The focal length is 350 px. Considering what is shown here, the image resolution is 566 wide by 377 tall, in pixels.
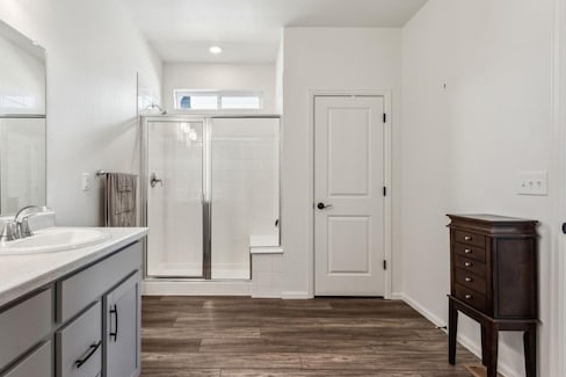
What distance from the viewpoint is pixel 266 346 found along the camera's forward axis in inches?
95.8

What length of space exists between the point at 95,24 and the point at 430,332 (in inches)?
135

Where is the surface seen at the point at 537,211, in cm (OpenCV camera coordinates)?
(133, 12, 196)

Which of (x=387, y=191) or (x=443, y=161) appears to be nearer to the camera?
(x=443, y=161)

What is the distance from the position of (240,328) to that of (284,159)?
1.63 m

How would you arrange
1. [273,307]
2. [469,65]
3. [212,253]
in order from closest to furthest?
[469,65]
[273,307]
[212,253]

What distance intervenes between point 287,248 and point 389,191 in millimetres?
1169

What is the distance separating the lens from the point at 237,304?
129 inches

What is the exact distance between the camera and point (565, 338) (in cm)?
181

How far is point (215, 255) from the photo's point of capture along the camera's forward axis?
12.8ft

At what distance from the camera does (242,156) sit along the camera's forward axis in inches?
152

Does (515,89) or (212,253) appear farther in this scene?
(212,253)

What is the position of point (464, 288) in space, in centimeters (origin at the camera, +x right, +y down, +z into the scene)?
(105, 58, 214)

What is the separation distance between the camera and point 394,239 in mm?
3582

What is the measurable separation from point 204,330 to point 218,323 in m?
0.17

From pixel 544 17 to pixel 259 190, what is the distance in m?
2.76

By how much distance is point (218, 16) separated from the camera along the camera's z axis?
324cm

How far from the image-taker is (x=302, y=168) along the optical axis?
3491 millimetres

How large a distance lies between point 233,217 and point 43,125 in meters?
2.41

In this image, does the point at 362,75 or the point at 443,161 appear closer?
the point at 443,161

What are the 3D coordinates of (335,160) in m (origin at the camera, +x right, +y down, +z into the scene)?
(0.52, -0.28, 3.55)

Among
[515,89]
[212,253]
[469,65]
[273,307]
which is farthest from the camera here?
[212,253]

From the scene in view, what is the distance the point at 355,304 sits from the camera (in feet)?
11.1
